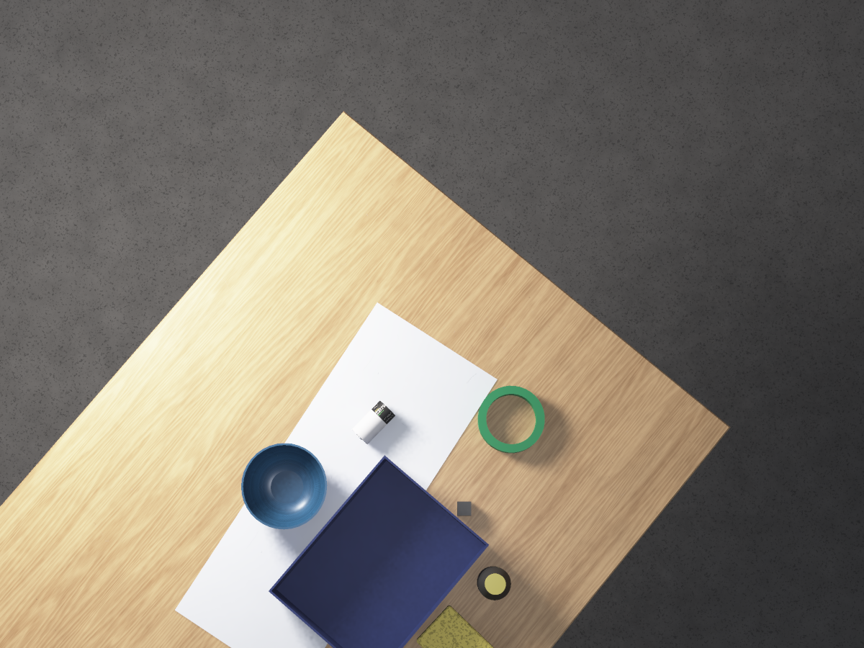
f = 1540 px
From the camera's viewpoint, is the battery at (373, 422) closer in than the point at (741, 334)? Reply YES or NO.
YES.
Tell me how far into the scene the bin at (379, 564) sits, measured from the camera. Reply in plain English.
The distance between the lens and the bin at (379, 564) is 2.31 m.
What distance is the bowl at (284, 486) from the camera at? Reply in plain English.
Looking through the camera, the bowl at (284, 486) is about 2.32 m away.
Camera-to-point at (258, 518) range? Reply in plain English.
The point at (258, 518) sits 2.27 m from the camera.
What distance separates the point at (477, 582) from the camera? Reply in plain English.
The point at (477, 582) sits 2.30 m from the camera.
From where the camera stands, is the point at (713, 642) or the point at (301, 556) closer? Reply in plain English.
Of the point at (713, 642) and the point at (301, 556), the shallower in depth is the point at (301, 556).
Find the depth of the point at (834, 165). Reply in plain English.
From where the picture was taken, the point at (834, 165) is about 3.37 m away.
What is the distance between the camera and the point at (83, 469)? Reply in plain English.
By my estimate, the point at (83, 469) is 2.33 m from the camera.
